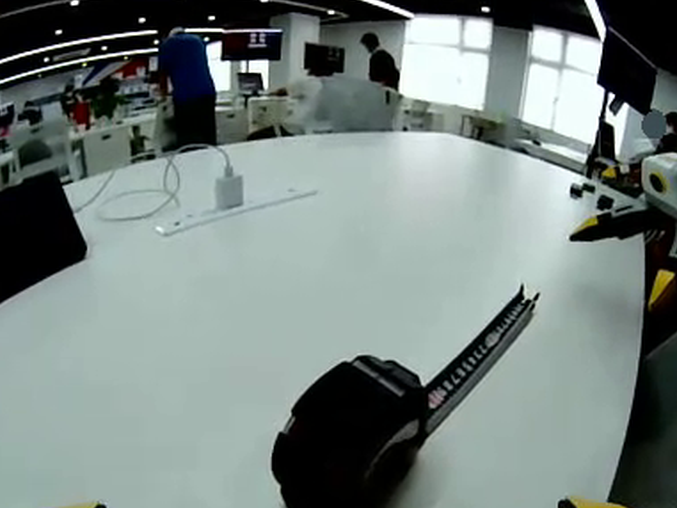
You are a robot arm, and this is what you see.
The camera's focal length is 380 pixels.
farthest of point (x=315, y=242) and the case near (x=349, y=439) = point (x=315, y=242)
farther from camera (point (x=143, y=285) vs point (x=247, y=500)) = point (x=143, y=285)
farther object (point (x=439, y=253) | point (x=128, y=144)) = point (x=128, y=144)
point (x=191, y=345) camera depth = 29 cm
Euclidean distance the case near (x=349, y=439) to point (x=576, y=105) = 582 cm
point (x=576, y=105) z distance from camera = 432 cm
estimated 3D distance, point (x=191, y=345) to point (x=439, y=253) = 33 cm
